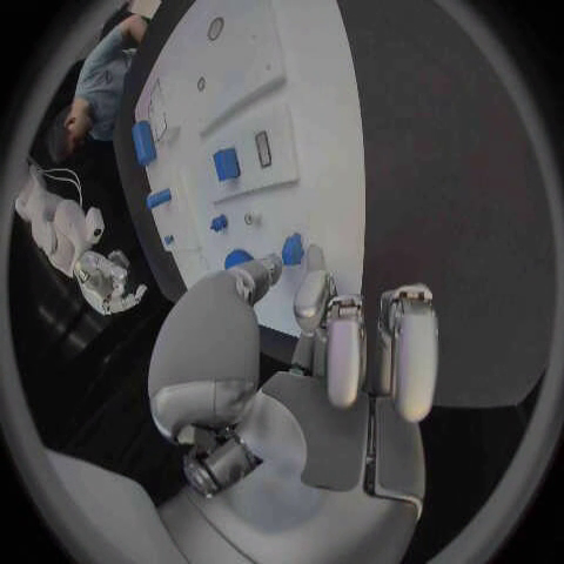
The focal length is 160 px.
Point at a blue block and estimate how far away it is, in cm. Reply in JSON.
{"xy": [226, 161], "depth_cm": 11.8}
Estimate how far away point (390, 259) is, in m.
0.12
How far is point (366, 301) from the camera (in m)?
0.15
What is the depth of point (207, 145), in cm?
13.7
